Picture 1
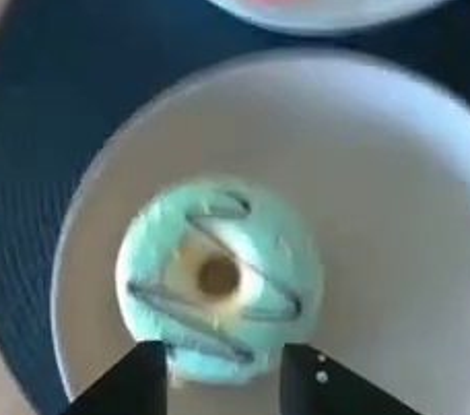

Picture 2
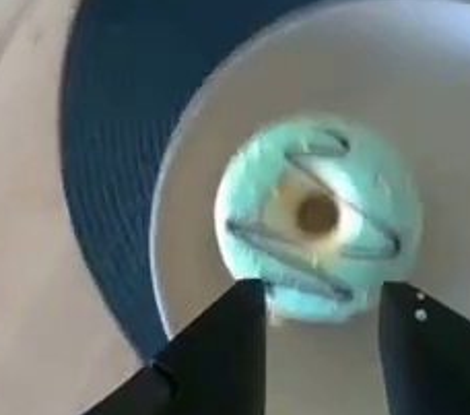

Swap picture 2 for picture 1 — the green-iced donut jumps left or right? left
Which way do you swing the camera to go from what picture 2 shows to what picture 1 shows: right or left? right
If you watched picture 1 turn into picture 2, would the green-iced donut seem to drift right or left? right
